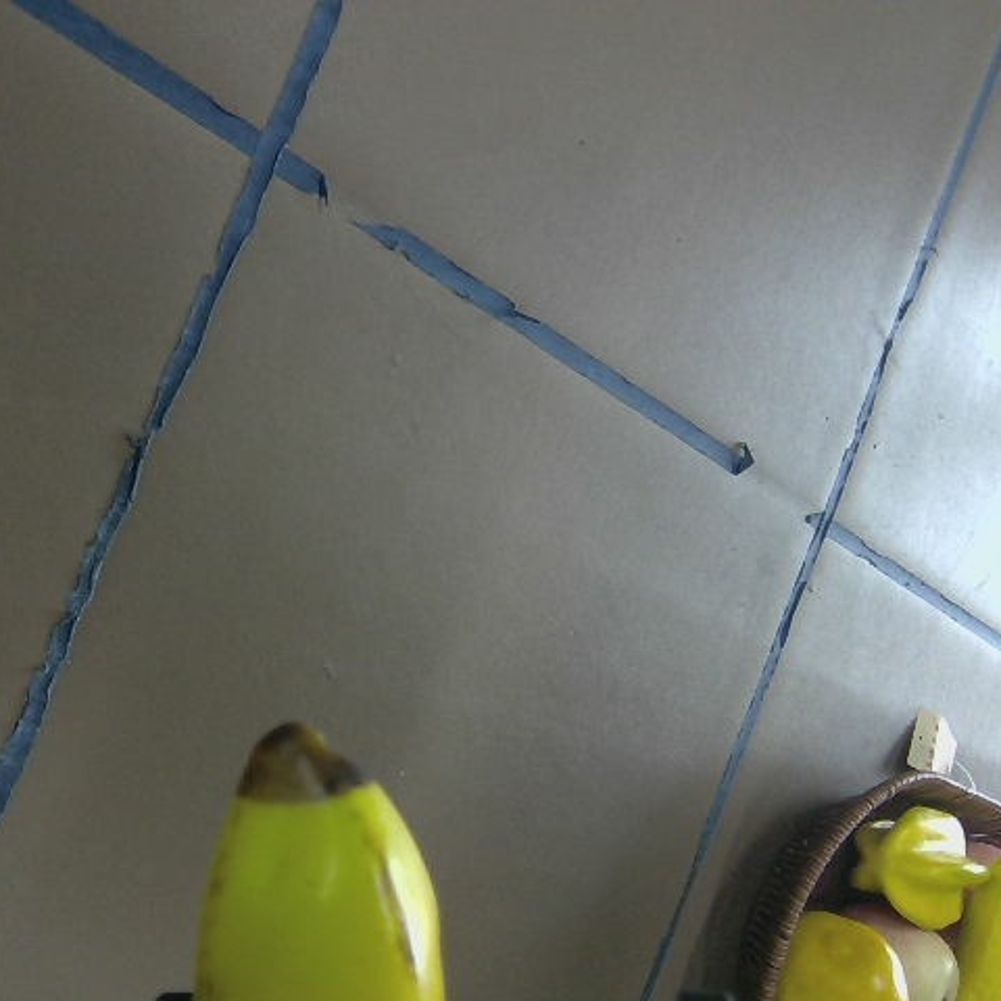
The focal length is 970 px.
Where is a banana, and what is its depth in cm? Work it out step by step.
Pixel: (320, 912)
Opposite edges: (215, 862), (422, 862)
Size in the image = 422 - 215 = 207 px
Physical size ≈ 3.6 cm
Depth = focal length × physical size / size in the image = 970 × 3.6 / 207 = 16.9 cm
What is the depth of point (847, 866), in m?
0.596
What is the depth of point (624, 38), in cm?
41.2
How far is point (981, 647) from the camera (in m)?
0.698
